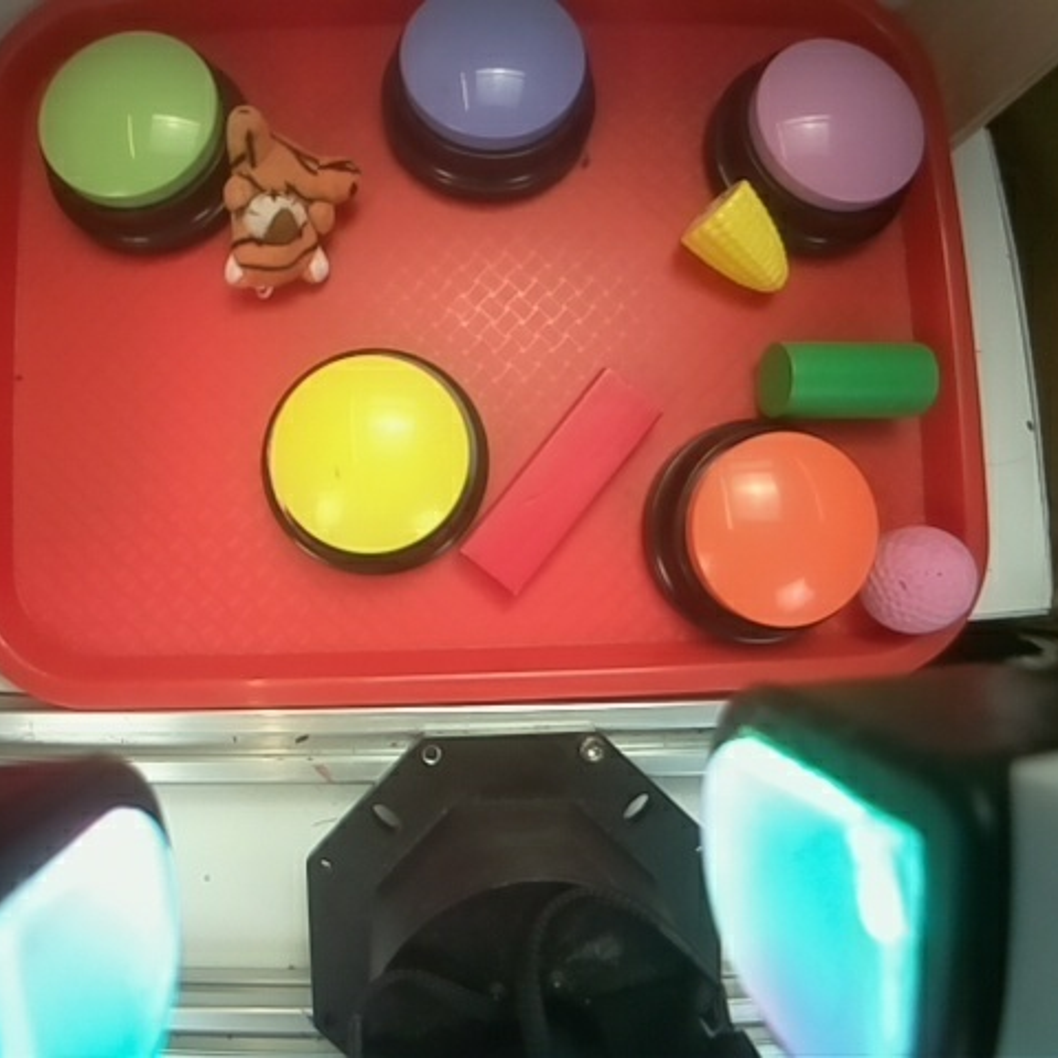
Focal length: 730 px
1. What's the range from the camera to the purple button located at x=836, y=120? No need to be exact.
Estimated at 26 cm.
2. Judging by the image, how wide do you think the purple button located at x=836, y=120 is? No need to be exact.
Around 7 cm, I'd say.
